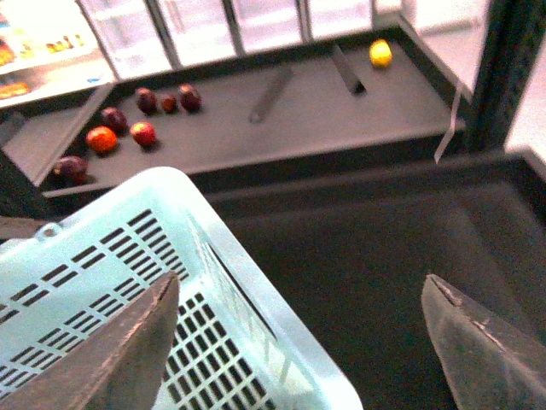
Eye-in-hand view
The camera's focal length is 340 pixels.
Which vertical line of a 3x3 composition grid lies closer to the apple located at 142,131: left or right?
Left
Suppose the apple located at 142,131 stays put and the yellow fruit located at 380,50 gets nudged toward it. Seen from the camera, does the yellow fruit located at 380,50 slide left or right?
Left
